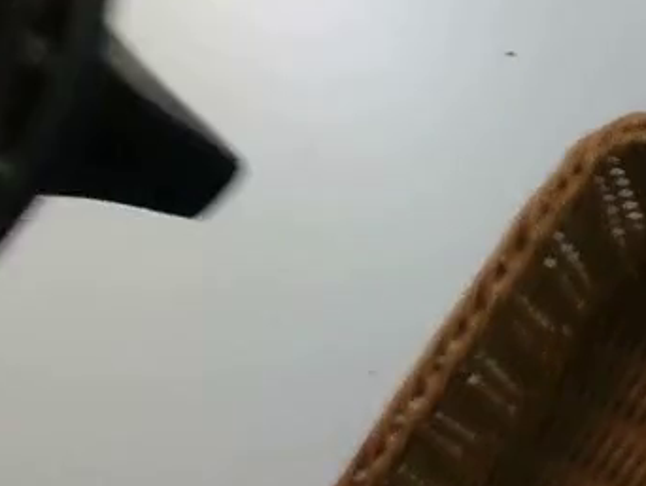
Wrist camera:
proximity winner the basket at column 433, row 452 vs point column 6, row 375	the basket at column 433, row 452
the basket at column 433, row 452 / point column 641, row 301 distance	0.10 m
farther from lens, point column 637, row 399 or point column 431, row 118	point column 431, row 118
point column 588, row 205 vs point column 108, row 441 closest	point column 588, row 205
